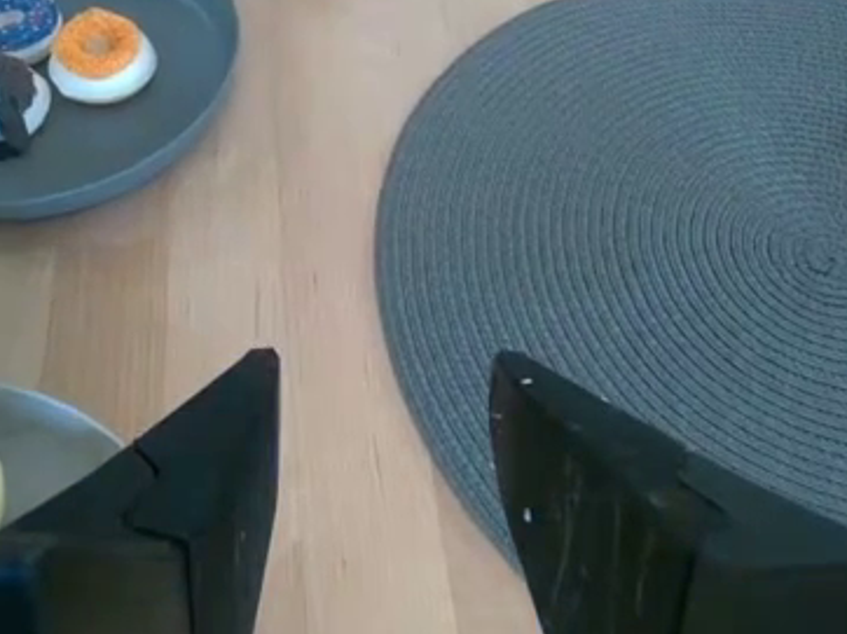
(1) Starting from the sprinkled donut at x=10, y=24, which way in the image do you go to reach the dark grey plate at x=104, y=148: up or down?
Solution: down
(2) In this photo, is the dark grey plate at x=104, y=148 on the right or the left side of the gripper?
Solution: left
(3) Compared with the gripper, is the sprinkled donut at x=10, y=24 farther left? Yes or no?
Solution: yes
